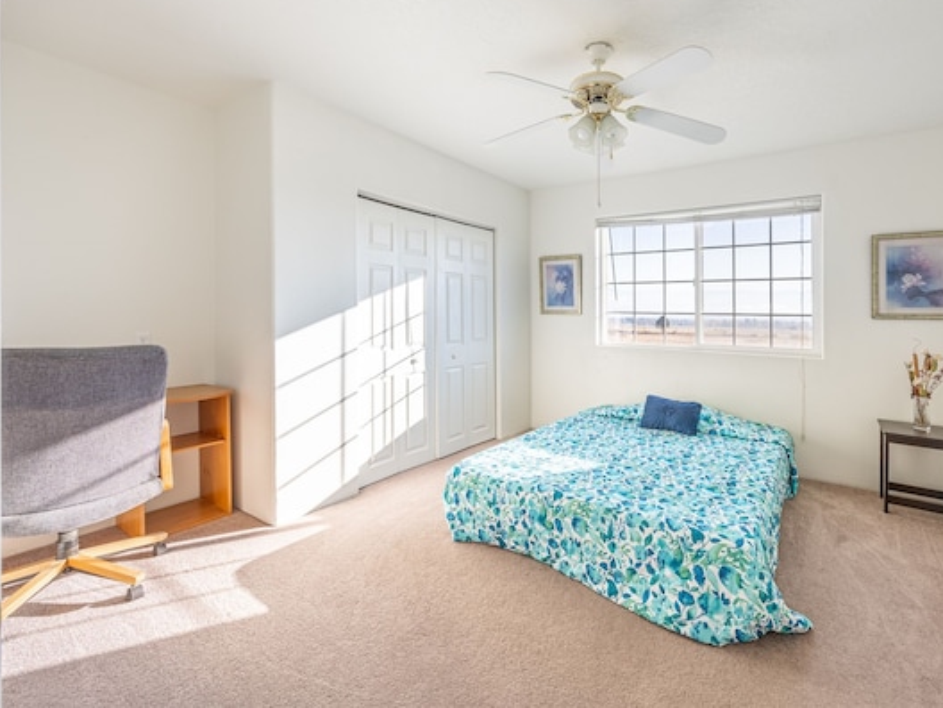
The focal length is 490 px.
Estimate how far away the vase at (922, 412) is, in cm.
322.5
